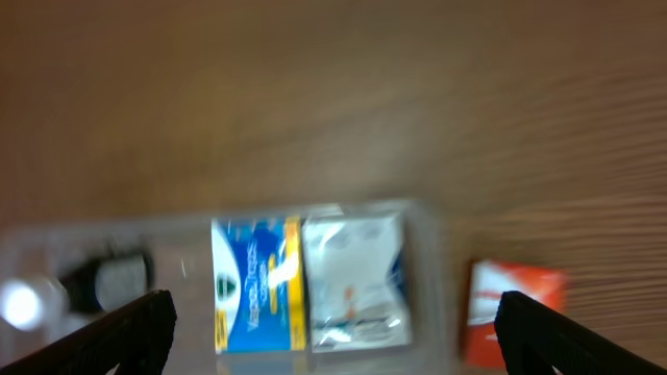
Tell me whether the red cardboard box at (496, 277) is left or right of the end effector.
right
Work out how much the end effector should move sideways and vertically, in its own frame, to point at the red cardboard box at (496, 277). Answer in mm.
right by 138, then down by 116
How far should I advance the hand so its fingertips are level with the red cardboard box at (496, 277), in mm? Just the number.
154
